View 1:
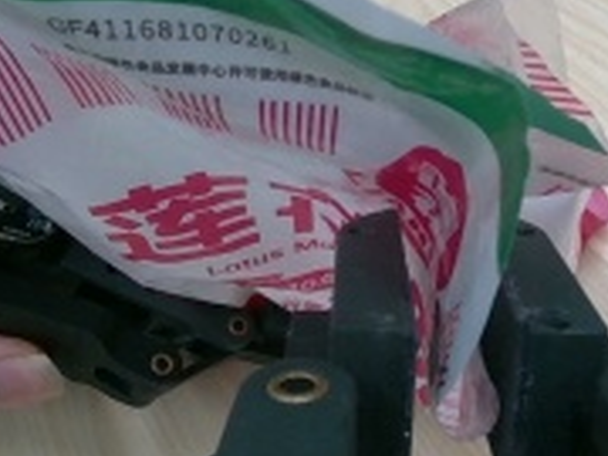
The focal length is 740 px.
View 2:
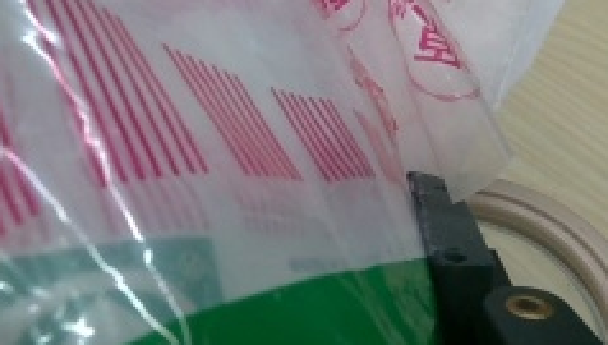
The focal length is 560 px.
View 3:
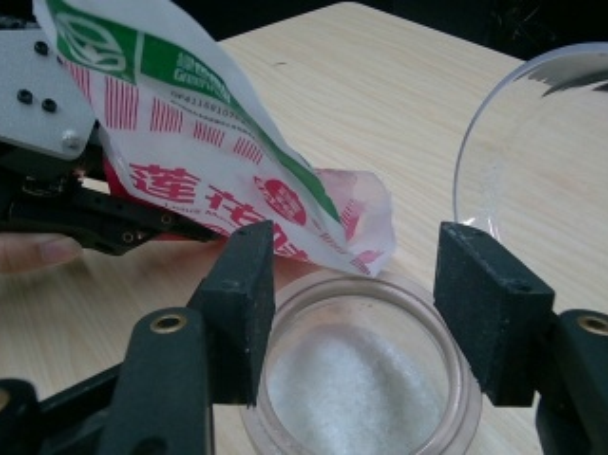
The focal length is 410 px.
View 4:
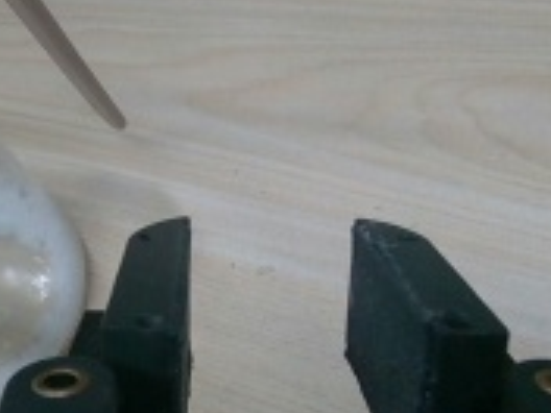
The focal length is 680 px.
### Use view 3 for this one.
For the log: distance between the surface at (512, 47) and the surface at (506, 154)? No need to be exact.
Around 1.91 m.

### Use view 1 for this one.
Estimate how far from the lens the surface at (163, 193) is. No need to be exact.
Around 0.12 m.

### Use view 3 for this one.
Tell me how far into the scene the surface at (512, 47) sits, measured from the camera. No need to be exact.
Around 1.70 m.

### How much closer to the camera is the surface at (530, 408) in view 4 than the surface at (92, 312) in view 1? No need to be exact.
0.10 m.

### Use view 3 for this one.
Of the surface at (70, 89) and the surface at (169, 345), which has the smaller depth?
The surface at (169, 345).

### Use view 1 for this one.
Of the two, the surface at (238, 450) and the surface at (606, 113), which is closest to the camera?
The surface at (238, 450).

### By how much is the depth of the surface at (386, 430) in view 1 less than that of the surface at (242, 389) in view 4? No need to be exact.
0.09 m.

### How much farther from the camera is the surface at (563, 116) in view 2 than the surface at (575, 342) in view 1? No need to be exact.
0.20 m.

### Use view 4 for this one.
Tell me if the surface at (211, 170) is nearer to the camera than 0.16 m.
No.

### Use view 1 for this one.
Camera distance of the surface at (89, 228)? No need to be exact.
Around 0.13 m.

